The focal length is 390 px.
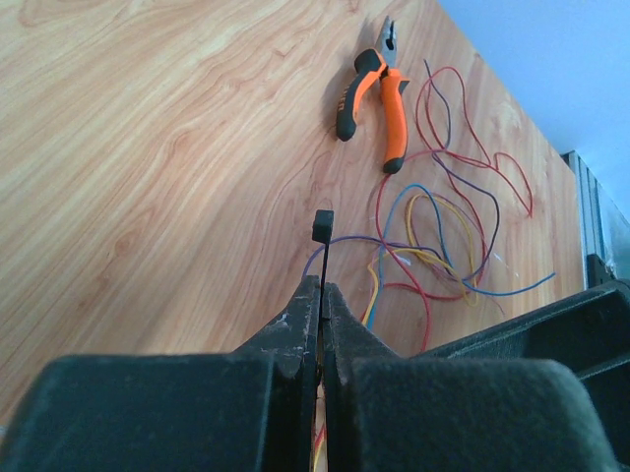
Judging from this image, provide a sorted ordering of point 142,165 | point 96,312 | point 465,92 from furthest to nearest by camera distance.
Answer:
point 465,92 > point 142,165 > point 96,312

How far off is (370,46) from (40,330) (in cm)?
32.7

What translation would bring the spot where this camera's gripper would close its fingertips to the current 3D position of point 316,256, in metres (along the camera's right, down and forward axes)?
(-0.002, -0.009, 0.081)

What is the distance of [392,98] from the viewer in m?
0.31

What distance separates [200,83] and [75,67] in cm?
6.2

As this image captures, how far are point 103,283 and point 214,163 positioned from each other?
0.08 metres

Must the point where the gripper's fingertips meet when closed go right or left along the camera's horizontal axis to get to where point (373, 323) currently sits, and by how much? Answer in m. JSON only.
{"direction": "right", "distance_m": 0.034}

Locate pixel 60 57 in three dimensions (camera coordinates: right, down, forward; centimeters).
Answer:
(-12.0, -8.4, 17.5)

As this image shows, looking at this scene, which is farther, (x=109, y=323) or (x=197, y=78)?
(x=197, y=78)

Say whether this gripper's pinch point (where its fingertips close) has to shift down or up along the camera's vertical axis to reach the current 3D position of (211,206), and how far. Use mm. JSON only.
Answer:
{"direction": "up", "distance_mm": 35}

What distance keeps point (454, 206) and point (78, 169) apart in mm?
289

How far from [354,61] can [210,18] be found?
12.1 centimetres

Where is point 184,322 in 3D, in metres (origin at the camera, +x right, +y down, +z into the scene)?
(-0.061, 0.037, 0.172)

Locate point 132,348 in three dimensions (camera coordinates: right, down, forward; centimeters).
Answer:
(-7.7, 4.5, 15.7)

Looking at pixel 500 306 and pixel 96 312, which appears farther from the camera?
pixel 500 306

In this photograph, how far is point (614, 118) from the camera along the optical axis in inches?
23.09

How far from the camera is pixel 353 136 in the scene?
28.9 cm

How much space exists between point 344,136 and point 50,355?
20.6 cm

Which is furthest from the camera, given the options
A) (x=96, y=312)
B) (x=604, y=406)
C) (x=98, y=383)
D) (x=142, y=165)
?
(x=142, y=165)

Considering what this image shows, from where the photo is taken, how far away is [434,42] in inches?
16.97

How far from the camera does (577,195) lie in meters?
0.58

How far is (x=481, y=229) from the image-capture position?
361mm

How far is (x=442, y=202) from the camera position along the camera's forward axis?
333 millimetres

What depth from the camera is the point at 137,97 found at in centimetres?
19.2

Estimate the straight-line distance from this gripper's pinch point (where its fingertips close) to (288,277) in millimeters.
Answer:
67

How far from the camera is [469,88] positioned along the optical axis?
0.45m

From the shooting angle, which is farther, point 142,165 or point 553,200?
point 553,200
